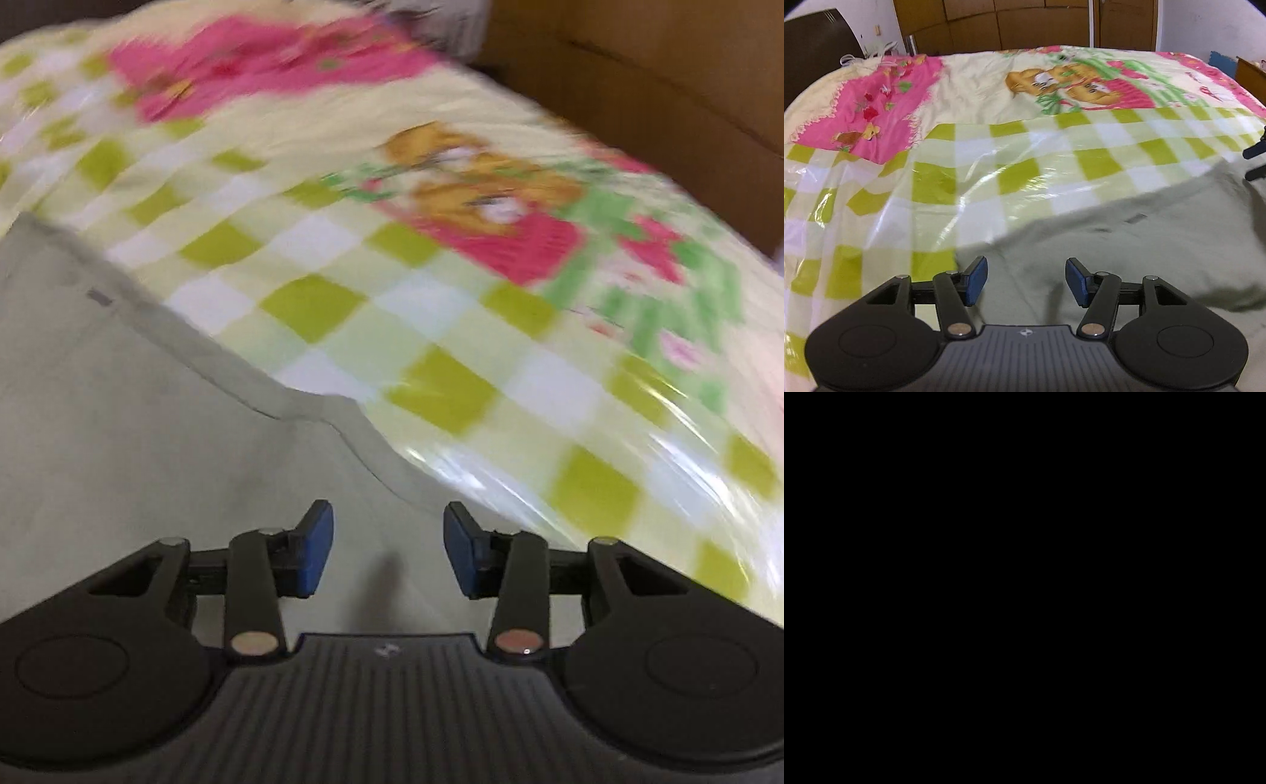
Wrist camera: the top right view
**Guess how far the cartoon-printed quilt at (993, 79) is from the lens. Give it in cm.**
about 56.9 cm

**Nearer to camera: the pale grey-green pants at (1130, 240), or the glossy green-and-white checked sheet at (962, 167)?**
the pale grey-green pants

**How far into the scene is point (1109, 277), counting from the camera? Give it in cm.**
about 9.4 cm

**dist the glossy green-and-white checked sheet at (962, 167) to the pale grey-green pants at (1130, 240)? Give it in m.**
about 0.216 m

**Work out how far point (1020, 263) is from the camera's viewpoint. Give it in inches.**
about 7.4 in

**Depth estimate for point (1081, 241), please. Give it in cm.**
about 20.0 cm

